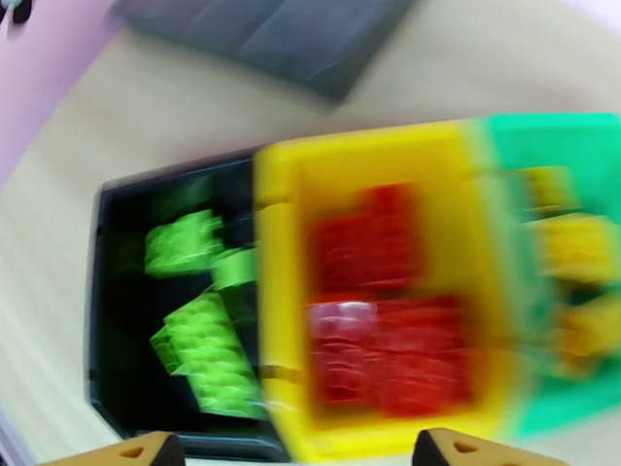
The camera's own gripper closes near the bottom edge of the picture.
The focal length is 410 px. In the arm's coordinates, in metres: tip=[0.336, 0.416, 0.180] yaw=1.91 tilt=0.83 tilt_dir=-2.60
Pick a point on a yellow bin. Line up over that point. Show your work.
Yellow bin: pixel (310, 179)
Going straight down, the gripper lands at: (349, 414)
Gap right in the picture: about -0.015 m
Gap up in the picture: about 0.135 m
Picture right, in the arm's axes = (cos(yaw), sin(yaw)) = (cos(1.91), sin(1.91)) = (-0.333, 0.943)
Picture up, in the arm's axes = (-sin(yaw), cos(yaw)) = (-0.943, -0.333)
Move = gap right * picture right + gap up * picture up = -0.015 * (-0.333, 0.943) + 0.135 * (-0.943, -0.333) = (-0.122, -0.059) m
Goal = tip + move = (0.336, 0.416) + (-0.122, -0.059) = (0.214, 0.357) m
Distance to move = sqrt((-0.122)^2 + (-0.059)^2) = 0.136 m
Lined up before the move (within 0.02 m)? 0.136 >= 0.02, so no
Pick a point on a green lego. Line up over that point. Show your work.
Green lego: pixel (181, 247)
Going straight down, the gripper lands at: (349, 414)
Gap right in the picture: about -0.115 m
Gap up in the picture: about 0.112 m
Picture right, in the arm's axes = (cos(yaw), sin(yaw)) = (cos(1.91), sin(1.91)) = (-0.333, 0.943)
Picture up, in the arm's axes = (-sin(yaw), cos(yaw)) = (-0.943, -0.333)
Move = gap right * picture right + gap up * picture up = -0.115 * (-0.333, 0.943) + 0.112 * (-0.943, -0.333) = (-0.067, -0.146) m
Goal = tip + move = (0.336, 0.416) + (-0.067, -0.146) = (0.269, 0.270) m
Distance to move = sqrt((-0.067)^2 + (-0.146)^2) = 0.161 m
Lined up before the move (within 0.02 m)? 0.161 >= 0.02, so no
